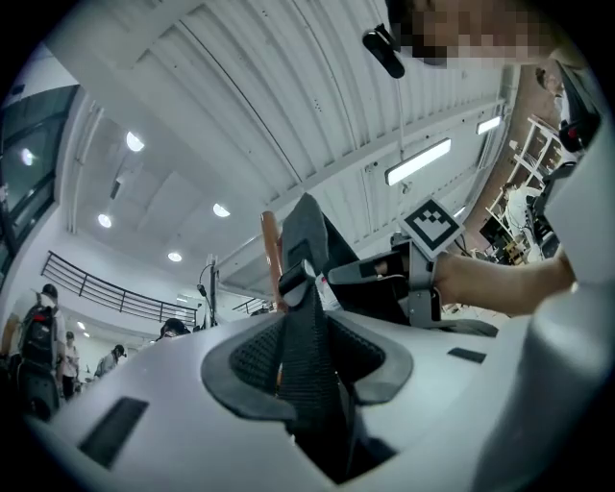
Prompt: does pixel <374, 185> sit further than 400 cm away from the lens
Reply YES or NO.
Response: NO

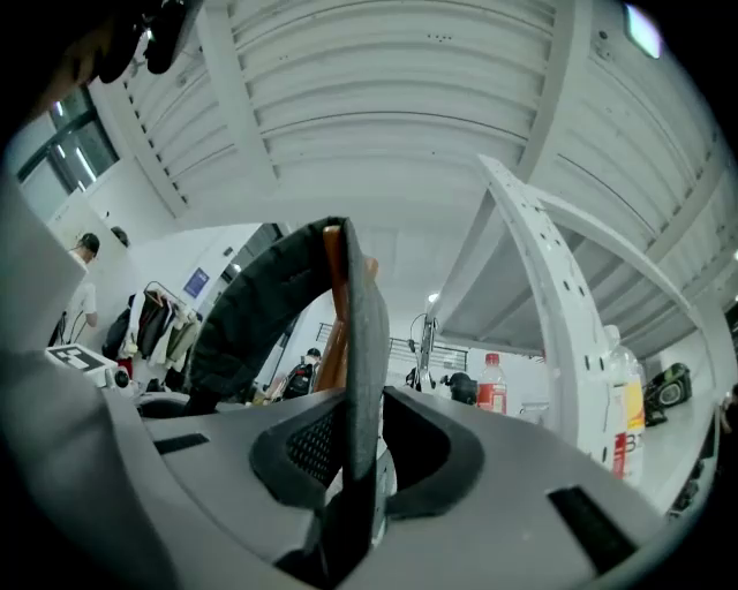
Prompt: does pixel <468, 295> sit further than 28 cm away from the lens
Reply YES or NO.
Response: YES

